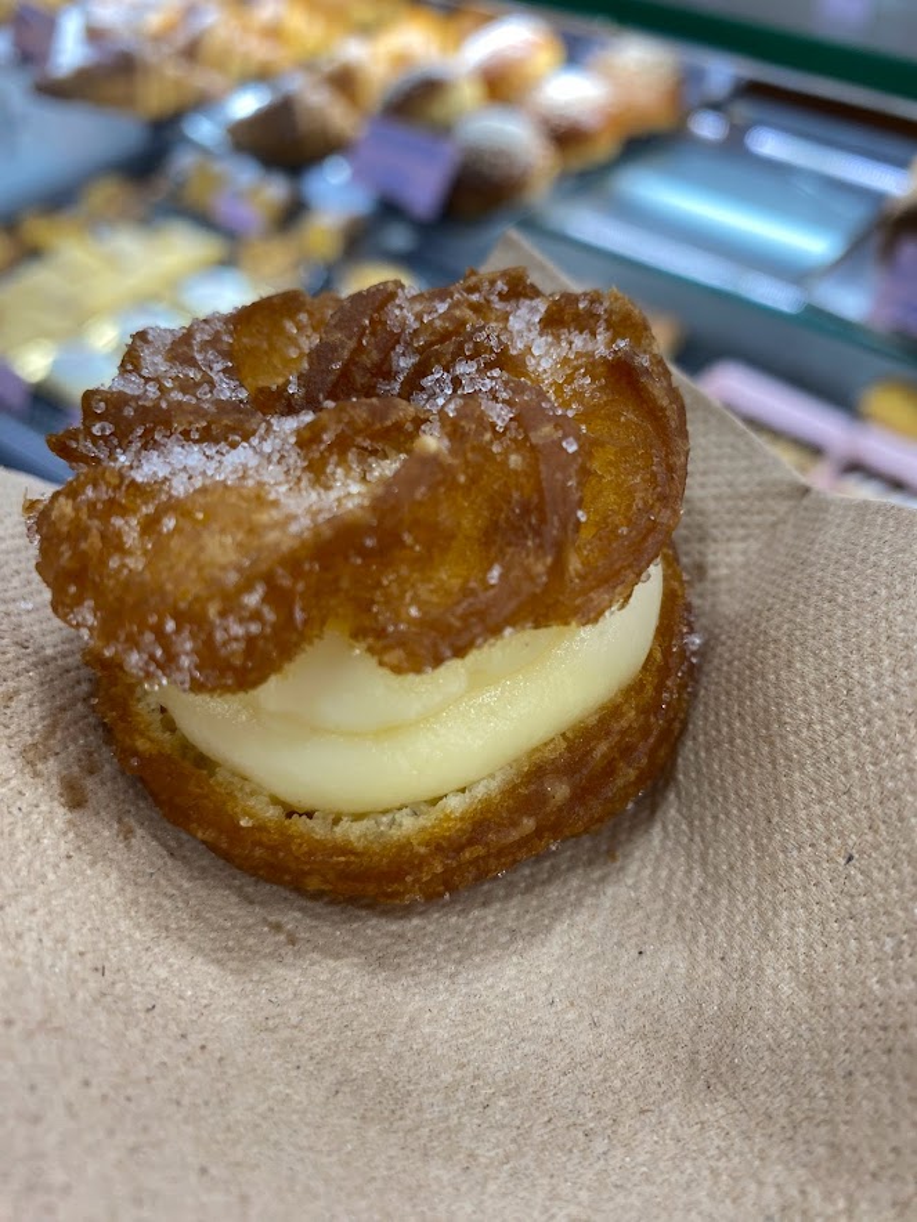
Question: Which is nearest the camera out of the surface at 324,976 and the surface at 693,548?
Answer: The surface at 324,976 is the nearer one.

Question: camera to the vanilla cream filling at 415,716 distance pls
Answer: Somewhere near 14.4cm.

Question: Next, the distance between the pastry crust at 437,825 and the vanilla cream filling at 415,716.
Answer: About 1.1cm.

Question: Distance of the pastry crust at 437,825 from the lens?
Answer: Somewhere near 14.7cm.

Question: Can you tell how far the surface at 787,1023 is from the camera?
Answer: I'd say 13.7cm.

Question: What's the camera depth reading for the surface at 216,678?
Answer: Somewhere near 13.3cm.

